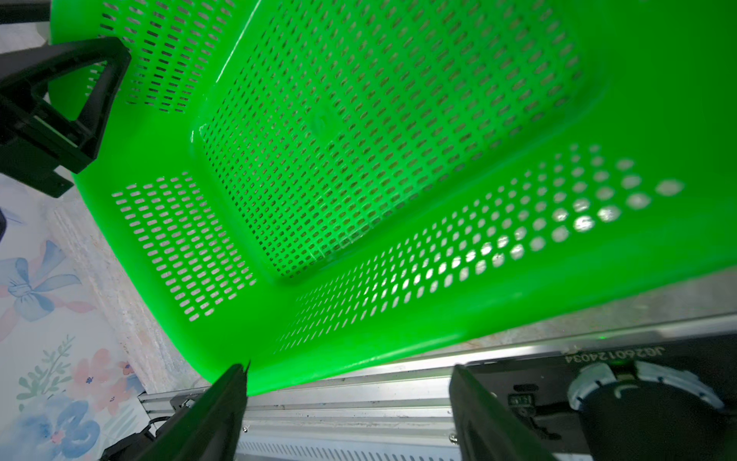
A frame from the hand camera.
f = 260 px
Q: Does the TCP fall short of the basket seen at 358,159 after 100 mm along its heading? Write 1 for yes and 0 for no.
A: 1
Q: In the camera on the hand, the basket seen at 358,159 is how much up or down from the gripper center line (millimetres)? Number only. Use signs: + is up.
A: +42
